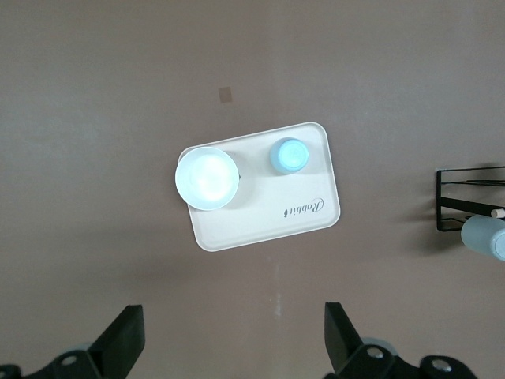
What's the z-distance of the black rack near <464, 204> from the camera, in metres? Depth: 0.553 metres.
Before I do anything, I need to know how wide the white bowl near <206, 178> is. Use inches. Looks like 4.7 inches.
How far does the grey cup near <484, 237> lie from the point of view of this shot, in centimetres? It's roughly 50.4 centimetres from the lens.
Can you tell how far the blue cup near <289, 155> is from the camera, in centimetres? Depth: 53.5 centimetres.
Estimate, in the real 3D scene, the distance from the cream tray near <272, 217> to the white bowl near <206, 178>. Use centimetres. ~15.9 centimetres
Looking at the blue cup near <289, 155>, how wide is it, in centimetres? 7.5 centimetres, roughly.
